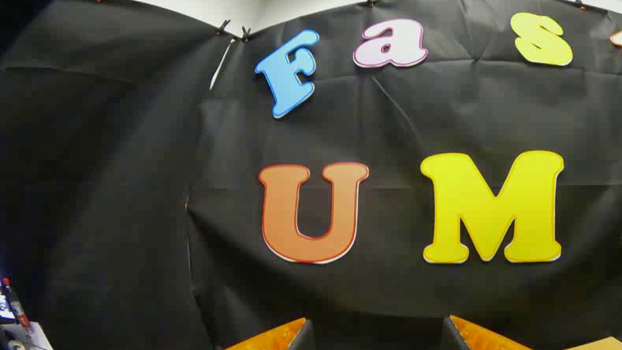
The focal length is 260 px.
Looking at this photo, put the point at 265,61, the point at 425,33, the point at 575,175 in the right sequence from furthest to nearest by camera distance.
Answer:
the point at 265,61, the point at 425,33, the point at 575,175

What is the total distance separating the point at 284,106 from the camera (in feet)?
2.48

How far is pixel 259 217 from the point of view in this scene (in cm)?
70.7

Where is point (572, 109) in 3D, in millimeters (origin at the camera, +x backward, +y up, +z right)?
(-342, 223, 596)

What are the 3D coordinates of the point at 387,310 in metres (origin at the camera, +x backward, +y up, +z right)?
(-0.495, -0.365, 0.164)

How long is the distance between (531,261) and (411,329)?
34.7 cm

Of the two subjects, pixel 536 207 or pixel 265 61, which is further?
pixel 265 61

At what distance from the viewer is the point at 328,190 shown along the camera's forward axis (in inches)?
25.21

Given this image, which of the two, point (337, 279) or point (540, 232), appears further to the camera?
point (337, 279)

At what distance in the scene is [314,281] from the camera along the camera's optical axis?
23.07 inches

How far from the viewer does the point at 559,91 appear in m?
0.36

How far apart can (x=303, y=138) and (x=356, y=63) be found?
0.30 meters

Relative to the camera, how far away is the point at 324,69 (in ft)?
2.37

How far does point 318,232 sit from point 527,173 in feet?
1.74

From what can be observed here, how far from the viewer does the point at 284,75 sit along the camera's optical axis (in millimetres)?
779

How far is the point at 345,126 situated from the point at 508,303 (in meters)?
0.65

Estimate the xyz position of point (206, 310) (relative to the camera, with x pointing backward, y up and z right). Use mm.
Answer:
(-701, -489, -400)

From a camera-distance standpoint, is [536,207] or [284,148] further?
[284,148]

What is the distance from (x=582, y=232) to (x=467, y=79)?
0.52m

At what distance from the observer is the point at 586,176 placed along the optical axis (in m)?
0.31

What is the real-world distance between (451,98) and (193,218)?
0.85 meters

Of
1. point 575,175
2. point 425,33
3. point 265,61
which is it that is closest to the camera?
point 575,175

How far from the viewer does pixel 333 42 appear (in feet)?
2.42
